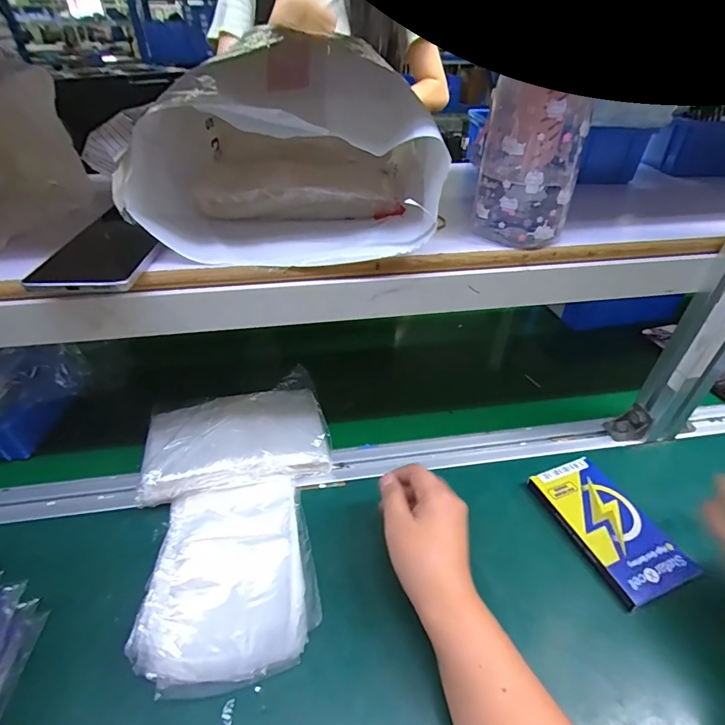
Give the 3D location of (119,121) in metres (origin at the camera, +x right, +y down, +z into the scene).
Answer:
(-0.167, -0.166, 0.295)

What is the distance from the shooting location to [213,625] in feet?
1.112

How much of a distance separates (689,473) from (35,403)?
2.320 feet

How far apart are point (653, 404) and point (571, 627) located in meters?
0.263

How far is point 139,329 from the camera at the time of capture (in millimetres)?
362

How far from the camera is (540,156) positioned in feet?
1.104

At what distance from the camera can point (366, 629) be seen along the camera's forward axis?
0.337 metres

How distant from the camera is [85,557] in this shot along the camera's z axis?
0.394 metres

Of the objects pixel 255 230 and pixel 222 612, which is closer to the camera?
pixel 222 612

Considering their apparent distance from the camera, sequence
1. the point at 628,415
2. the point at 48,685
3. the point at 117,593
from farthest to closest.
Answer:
the point at 628,415
the point at 117,593
the point at 48,685

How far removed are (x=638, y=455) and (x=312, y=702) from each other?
16.34 inches

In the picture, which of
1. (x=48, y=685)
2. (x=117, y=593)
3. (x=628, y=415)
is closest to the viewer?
(x=48, y=685)

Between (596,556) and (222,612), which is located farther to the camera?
(596,556)

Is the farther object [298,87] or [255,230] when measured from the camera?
[255,230]

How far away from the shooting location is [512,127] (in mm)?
328

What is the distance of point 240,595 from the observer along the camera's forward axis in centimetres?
35.8

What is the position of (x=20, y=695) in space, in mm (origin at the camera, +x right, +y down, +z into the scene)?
(-247, 240, 310)

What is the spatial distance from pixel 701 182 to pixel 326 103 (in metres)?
0.527

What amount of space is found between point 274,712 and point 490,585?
0.204m

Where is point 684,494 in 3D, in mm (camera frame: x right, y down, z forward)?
(333, 137, 444)

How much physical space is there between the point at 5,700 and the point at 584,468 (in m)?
0.529

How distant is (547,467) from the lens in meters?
0.462

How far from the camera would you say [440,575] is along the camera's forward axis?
314 millimetres
